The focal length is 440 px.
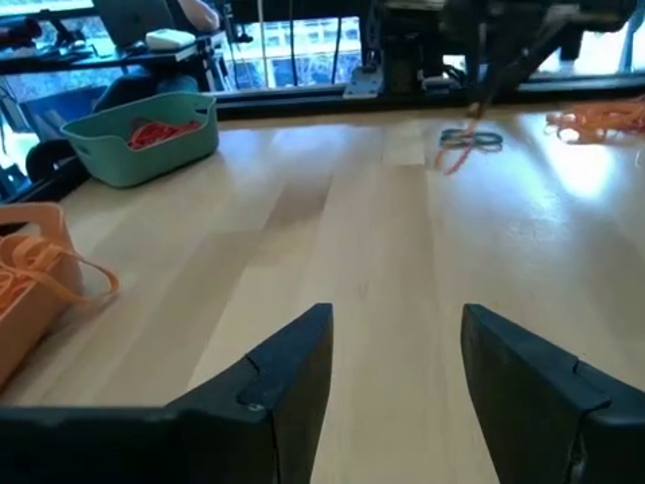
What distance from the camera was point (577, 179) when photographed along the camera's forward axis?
36.7 centimetres

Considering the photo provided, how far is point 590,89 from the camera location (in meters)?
0.529

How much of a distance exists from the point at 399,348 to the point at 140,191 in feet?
1.108

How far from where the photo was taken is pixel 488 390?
86 mm

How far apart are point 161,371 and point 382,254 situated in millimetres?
160

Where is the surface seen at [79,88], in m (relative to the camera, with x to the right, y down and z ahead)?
(-1.319, -0.842, 2.501)

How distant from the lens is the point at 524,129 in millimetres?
475

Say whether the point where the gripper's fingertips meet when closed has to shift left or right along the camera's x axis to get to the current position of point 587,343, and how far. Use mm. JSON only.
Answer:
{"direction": "right", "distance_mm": 122}

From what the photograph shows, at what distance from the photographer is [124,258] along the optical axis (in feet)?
1.158

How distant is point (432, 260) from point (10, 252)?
294 millimetres

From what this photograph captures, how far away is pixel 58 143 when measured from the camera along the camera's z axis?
1.641 feet

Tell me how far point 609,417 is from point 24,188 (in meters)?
0.523

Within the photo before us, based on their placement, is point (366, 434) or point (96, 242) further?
point (96, 242)

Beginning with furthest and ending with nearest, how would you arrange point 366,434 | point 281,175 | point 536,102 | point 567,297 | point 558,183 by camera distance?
point 536,102 → point 281,175 → point 558,183 → point 567,297 → point 366,434

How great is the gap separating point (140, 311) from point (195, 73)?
1.845m

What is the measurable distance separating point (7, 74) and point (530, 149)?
2027 millimetres

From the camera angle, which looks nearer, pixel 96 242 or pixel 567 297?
pixel 567 297

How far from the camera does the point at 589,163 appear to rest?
1.282 feet

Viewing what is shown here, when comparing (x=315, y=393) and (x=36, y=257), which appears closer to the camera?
(x=315, y=393)

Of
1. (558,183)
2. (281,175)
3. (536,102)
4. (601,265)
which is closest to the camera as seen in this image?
(601,265)

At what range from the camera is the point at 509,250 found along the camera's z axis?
29.6cm

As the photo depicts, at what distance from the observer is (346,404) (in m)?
0.211

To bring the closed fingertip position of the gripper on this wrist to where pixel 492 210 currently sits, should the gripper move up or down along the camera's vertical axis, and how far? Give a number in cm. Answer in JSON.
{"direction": "up", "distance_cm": 4.6}

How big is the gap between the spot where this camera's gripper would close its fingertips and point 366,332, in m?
0.146

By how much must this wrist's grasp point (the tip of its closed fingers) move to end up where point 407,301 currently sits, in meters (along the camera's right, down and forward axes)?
(0.033, 0.017, 0.159)

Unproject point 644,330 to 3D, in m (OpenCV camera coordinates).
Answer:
(0.175, 0.048, 0.220)

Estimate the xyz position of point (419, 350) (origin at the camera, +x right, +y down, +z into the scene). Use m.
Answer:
(0.053, 0.059, 0.233)
